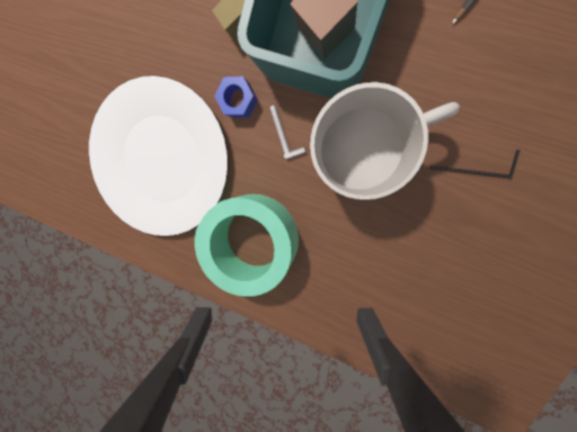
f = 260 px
The distance from the camera to the block at (325, 21) is 232 millimetres.
From where the picture was taken, the spot at pixel (298, 147) is about 302 millimetres away.
The scene depth at the nut at (228, 93) is 298 millimetres.
The plate at (158, 155) appears at a camera distance of 335 millimetres.
